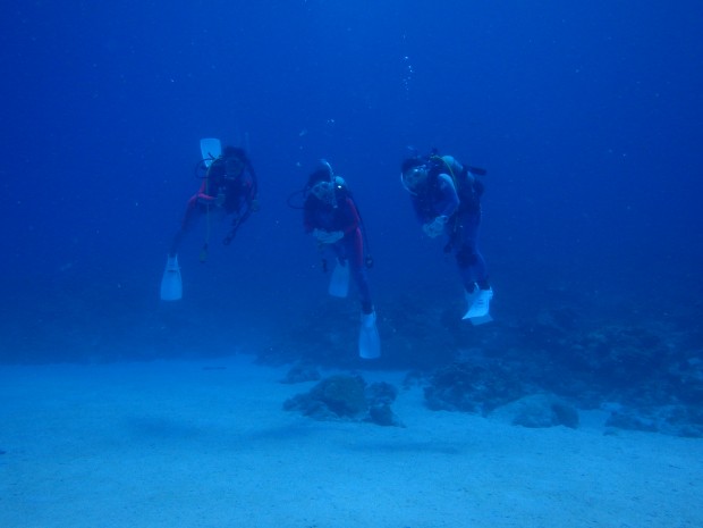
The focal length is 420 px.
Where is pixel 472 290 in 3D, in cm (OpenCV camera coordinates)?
(242, 52, 845)

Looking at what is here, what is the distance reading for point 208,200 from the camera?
322 inches

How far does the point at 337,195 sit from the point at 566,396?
24.2 ft

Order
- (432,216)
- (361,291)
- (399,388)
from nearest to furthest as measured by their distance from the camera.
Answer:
1. (432,216)
2. (361,291)
3. (399,388)

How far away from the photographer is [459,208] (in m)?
8.05

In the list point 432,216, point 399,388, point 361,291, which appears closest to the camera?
point 432,216

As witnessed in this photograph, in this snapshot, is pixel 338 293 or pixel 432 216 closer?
pixel 432 216

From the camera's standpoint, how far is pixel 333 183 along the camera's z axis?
7.76 m

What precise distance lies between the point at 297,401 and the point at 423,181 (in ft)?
17.8

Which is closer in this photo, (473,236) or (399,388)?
(473,236)

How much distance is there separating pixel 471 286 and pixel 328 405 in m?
3.77

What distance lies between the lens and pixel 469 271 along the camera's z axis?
27.5ft

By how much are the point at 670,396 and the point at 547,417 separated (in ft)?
11.7

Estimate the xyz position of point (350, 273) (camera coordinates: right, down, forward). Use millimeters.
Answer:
(-12, 196, 9094)

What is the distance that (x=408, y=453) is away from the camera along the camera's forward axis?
19.7 feet

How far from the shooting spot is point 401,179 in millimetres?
7477

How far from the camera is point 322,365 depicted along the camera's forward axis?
15.3 metres

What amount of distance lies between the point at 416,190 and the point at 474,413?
16.0ft

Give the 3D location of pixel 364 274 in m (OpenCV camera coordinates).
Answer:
(0.27, 0.21, 8.78)

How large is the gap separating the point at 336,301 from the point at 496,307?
23.6ft

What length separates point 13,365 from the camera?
17016 millimetres

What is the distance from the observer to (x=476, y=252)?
8.31 meters
